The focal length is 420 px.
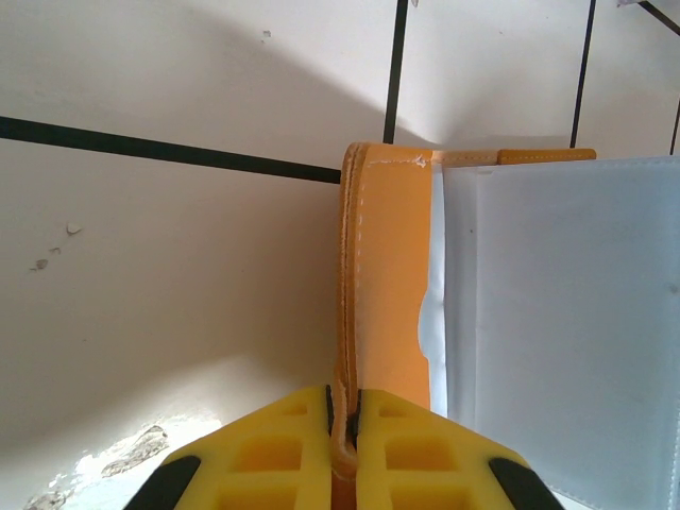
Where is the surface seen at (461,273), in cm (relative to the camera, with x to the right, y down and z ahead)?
(4.0, 0.5, 13.7)

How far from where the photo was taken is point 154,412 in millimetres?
100

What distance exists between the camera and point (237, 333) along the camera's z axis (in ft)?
0.36

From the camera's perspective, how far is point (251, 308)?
0.11 m

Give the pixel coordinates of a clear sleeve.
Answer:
(553,319)

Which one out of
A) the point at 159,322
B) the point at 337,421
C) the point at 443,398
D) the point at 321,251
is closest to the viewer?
the point at 337,421

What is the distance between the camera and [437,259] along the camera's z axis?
13.5 cm

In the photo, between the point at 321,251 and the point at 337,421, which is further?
the point at 321,251

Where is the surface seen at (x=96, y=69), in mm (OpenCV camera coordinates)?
(-49, -38, 84)

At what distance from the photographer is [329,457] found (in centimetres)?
6.3

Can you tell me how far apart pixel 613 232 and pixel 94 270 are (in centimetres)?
12.2

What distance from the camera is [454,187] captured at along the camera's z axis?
137 mm

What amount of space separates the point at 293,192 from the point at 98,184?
0.150ft

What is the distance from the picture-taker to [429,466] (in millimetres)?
71

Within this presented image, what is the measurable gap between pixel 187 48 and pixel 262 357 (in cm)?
7.8

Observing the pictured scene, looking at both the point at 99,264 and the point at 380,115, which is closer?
the point at 99,264

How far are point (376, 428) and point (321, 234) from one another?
6.0 centimetres

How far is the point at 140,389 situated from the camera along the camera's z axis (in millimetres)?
98
